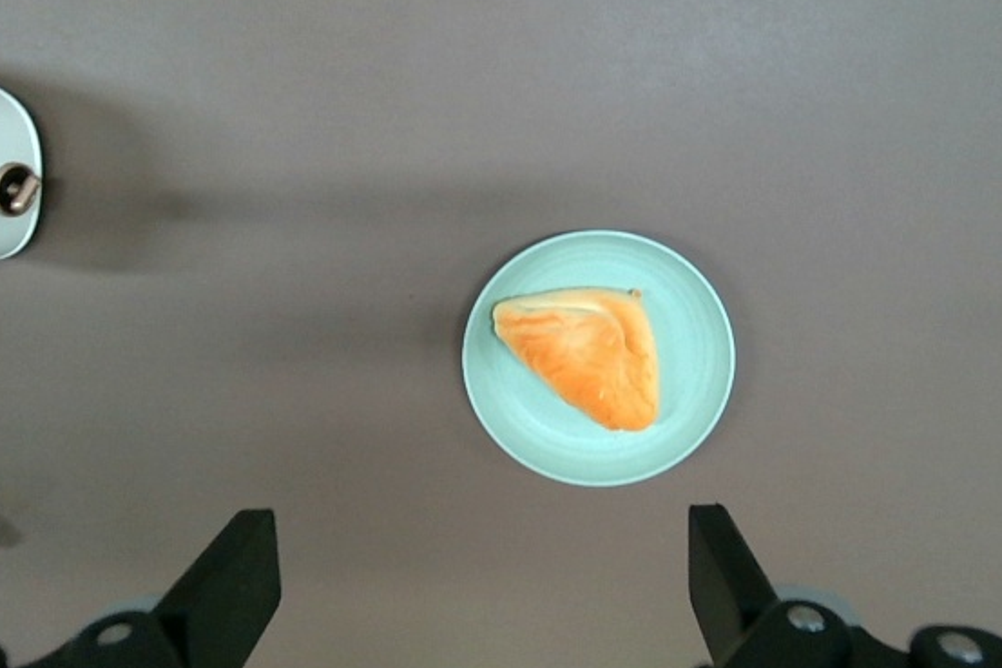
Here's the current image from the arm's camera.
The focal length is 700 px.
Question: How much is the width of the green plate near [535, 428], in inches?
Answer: 7.8in

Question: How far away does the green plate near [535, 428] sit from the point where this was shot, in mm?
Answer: 538mm

